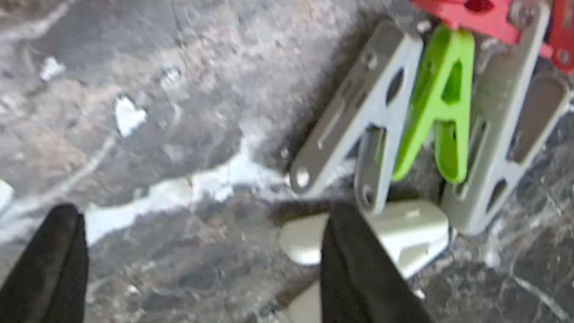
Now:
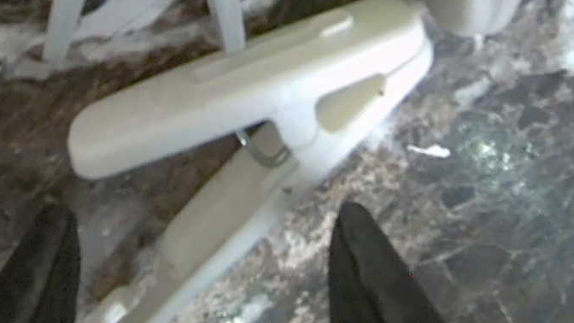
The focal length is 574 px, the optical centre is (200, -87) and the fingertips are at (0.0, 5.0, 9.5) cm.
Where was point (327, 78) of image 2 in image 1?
[409, 238]
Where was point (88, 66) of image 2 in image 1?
[292, 200]
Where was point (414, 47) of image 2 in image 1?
[443, 233]
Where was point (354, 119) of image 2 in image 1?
[411, 264]
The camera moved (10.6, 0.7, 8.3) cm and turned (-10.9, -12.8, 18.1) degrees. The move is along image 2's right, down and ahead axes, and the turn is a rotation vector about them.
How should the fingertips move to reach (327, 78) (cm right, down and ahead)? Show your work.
Same point in image 1: (409, 238)
Lens distortion: small
Corrected for the turn = (409, 238) rotated by (10.9, 12.8, -18.1) degrees = (627, 37)
Shift in x = 627 − 327 = 300 px
Pixels from centre = 627 − 200 = 427 px
Depth = (focal length × move right − pixels from centre × move ahead) / shift = (574 × 10.6 − 427 × 8.3) / 300 = (6084.4 − 3544.1) / 300 = 2540.3 / 300 = 8.5 cm
Right of the camera = (x − centre x) × depth / focal length = (327 − 200) × 8.5 / 574 = 1.9 cm
Down from the camera = (y − centre y) × depth / focal length = (78 − (-87)) × 8.5 / 574 = 2.4 cm
From the fingertips = (right, down, depth) − fingertips = (1.9, 2.4, 8.5) − (0.0, 5.0, 9.5) = (1.9, -2.6, -1.0) cm
Between the fingers? no
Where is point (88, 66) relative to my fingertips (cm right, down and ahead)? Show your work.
Same point in image 1: (292, 200)
Lens distortion: small
Corrected for the turn = (292, 200) rotated by (10.9, 12.8, -18.1) degrees = (488, 30)
Shift in x = 488 − 88 = 400 px
Pixels from centre = 488 − 200 = 288 px
Depth = (focal length × move right − pixels from centre × move ahead) / shift = (574 × 10.6 − 288 × 8.3) / 400 = (6084.4 − 2390.4) / 400 = 3694 / 400 = 9.2 cm
Right of the camera ≈ -1.8 cm
Down from the camera ≈ 2.3 cm
From the fingertips = (right, down, depth) − fingertips = (-1.8, 2.3, 9.2) − (0.0, 5.0, 9.5) = (-1.8, -2.7, -0.3) cm
Between the fingers? no
